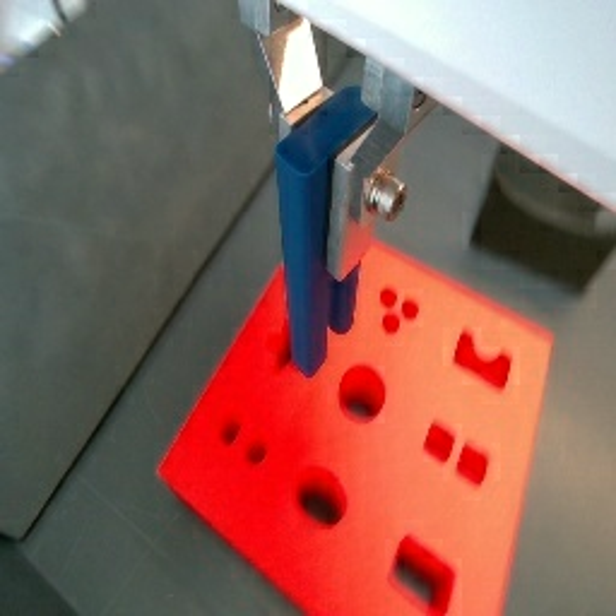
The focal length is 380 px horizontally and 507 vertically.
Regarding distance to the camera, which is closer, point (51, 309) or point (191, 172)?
point (51, 309)

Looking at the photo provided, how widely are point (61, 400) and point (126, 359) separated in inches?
2.27

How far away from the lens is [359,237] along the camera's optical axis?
13.3 cm

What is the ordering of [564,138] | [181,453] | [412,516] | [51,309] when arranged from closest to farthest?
1. [564,138]
2. [412,516]
3. [181,453]
4. [51,309]

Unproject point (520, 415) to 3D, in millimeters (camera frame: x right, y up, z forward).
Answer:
(166, -59, 282)

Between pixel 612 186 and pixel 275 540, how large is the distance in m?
0.239

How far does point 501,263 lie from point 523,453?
190mm

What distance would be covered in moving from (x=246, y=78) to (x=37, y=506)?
39.8cm

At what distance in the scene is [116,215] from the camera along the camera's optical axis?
1.158 ft

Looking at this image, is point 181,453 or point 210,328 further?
point 210,328

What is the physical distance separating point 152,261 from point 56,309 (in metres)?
0.090

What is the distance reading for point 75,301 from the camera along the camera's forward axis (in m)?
0.326

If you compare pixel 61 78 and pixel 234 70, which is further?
pixel 234 70

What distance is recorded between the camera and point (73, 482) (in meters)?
0.319

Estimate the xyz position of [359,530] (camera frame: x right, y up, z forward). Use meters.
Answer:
(0.039, -0.110, 0.250)

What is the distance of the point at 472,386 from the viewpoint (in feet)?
0.960

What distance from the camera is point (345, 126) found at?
0.126 m

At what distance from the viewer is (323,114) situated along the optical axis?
0.131 metres

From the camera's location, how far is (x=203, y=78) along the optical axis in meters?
0.422

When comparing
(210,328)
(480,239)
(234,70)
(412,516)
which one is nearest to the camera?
(412,516)

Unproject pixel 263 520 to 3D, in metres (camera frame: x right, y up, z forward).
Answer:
(-0.025, -0.107, 0.255)

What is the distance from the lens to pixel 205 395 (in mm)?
297

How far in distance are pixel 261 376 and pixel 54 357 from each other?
0.176m
